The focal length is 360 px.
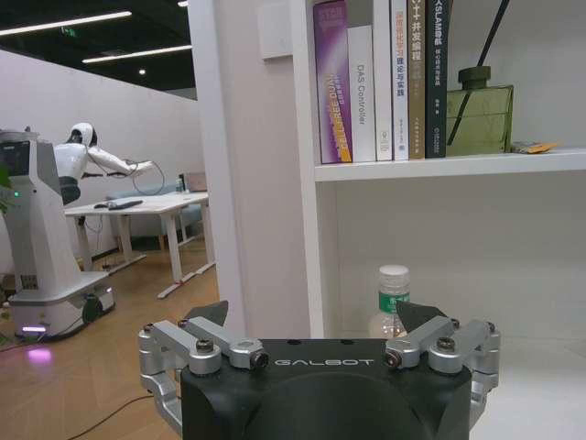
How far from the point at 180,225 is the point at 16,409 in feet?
9.67

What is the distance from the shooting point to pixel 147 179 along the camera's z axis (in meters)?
4.62

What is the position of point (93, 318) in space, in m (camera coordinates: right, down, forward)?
(-1.417, 0.659, 2.517)

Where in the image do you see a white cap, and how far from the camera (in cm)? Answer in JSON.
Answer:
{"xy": [395, 271], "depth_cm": 47.2}

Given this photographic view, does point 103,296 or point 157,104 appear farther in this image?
point 157,104

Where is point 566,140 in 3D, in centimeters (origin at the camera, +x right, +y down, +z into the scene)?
(44.4, -13.8, 58.4)

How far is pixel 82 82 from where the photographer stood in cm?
397.8

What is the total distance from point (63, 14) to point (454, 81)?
277.91 inches

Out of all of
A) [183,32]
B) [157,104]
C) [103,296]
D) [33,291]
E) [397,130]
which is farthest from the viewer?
[183,32]

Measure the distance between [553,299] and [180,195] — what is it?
3.56 metres

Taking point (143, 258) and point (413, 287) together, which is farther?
point (143, 258)

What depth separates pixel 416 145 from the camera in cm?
45.9

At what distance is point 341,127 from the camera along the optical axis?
0.48m

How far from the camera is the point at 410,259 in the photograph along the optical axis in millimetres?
678

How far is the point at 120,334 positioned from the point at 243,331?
6.378 feet

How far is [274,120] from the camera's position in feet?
2.24

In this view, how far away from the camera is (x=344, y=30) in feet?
1.49

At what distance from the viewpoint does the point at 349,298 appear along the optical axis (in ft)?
2.35
